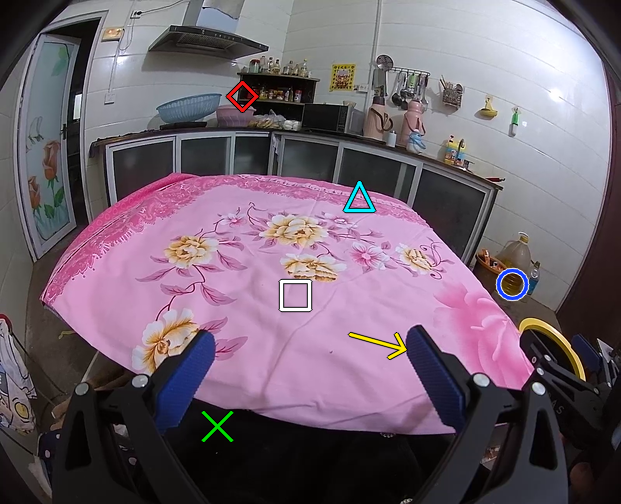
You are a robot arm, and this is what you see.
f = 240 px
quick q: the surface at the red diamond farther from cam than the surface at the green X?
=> yes
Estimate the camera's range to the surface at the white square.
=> approx. 300 millimeters
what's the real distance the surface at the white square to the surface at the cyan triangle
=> approx. 588 millimeters
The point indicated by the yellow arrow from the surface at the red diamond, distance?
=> approx. 2609 millimeters
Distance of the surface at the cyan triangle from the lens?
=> approx. 786 millimeters
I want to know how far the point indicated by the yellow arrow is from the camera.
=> approx. 238 millimeters
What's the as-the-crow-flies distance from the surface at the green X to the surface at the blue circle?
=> approx. 2033 millimeters
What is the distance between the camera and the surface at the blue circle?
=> approx. 1356 millimeters
